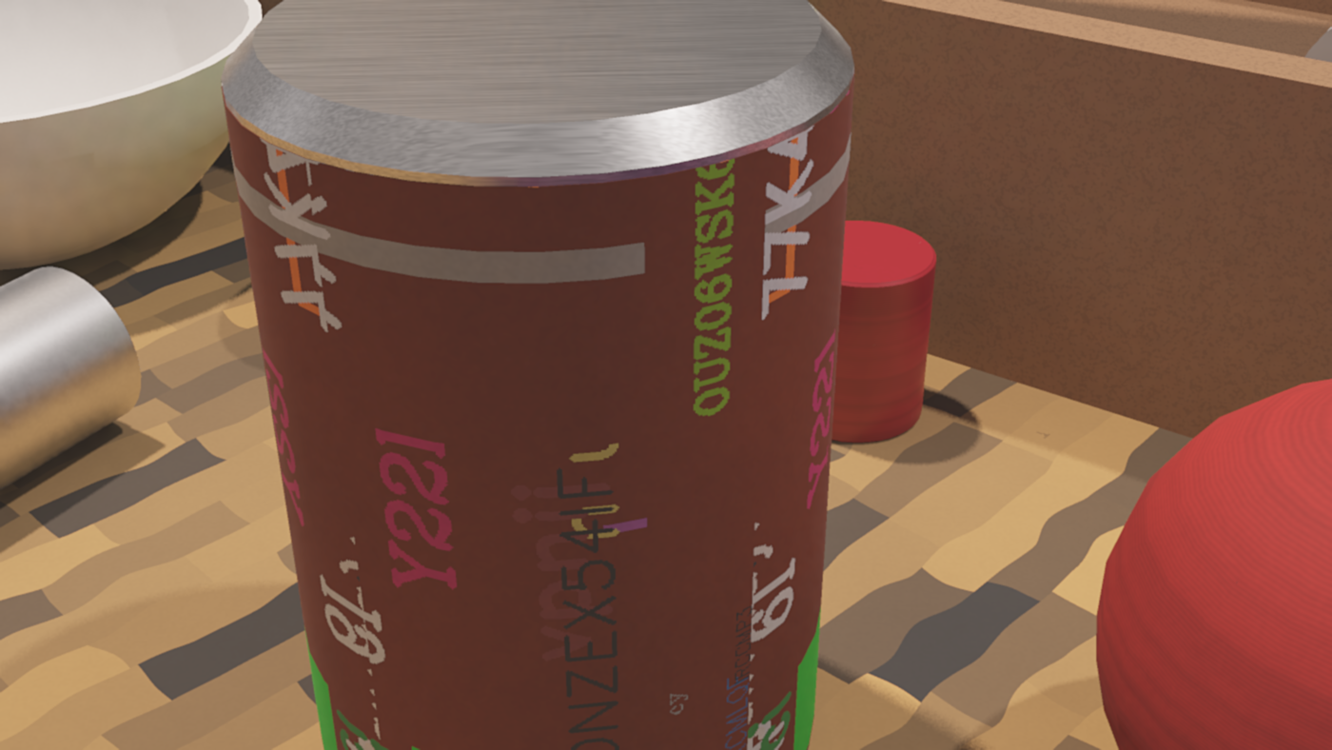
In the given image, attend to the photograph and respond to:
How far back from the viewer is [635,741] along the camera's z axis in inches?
7.56

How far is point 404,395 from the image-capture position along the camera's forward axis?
16.8 centimetres

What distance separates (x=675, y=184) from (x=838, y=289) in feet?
0.135

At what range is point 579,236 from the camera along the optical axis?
15.6cm

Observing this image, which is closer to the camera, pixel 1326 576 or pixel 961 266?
pixel 1326 576

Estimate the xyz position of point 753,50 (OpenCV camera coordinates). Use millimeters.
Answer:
(10, -36, 172)

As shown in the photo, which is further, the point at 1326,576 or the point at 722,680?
the point at 722,680

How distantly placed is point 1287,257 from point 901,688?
10.9 cm

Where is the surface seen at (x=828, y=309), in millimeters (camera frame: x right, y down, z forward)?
(19, -8, 185)

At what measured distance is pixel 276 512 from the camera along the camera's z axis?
0.935 feet

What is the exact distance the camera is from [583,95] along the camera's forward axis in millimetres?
160

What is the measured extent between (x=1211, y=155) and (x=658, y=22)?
14.0 centimetres

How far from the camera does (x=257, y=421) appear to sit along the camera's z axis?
312 millimetres

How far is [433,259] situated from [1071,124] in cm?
17.3

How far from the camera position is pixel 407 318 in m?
0.162

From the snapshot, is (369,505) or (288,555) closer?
(369,505)

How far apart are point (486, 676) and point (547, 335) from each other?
1.89 inches

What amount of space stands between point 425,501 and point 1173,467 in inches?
3.82

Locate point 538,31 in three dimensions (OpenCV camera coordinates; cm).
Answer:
(-1.5, -4.0, 17.8)

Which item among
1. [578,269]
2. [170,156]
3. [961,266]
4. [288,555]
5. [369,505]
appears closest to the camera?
[578,269]

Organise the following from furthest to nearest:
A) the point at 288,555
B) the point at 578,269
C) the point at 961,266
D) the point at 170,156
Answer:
the point at 170,156 > the point at 961,266 > the point at 288,555 > the point at 578,269

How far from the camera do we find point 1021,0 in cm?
54.7

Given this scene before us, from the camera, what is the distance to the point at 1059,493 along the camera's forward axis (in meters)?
0.290
